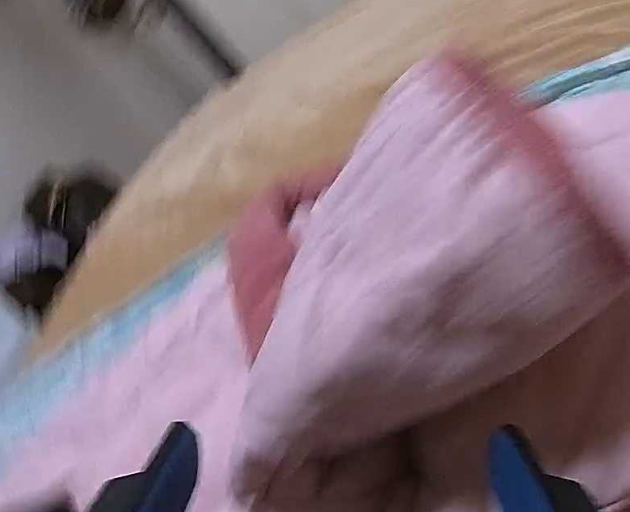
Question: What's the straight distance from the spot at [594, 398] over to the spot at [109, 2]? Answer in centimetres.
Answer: Close to 312.0 cm.

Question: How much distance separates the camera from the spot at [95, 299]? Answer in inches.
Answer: I'd estimate 29.3 in.

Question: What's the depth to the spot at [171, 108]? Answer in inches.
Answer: Close to 124.9 in.

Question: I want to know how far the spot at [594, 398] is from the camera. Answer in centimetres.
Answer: Roughly 12.7 cm from the viewpoint.

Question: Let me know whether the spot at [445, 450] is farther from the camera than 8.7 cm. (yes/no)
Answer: Yes

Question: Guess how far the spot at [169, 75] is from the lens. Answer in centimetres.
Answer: About 293.3 cm from the camera.

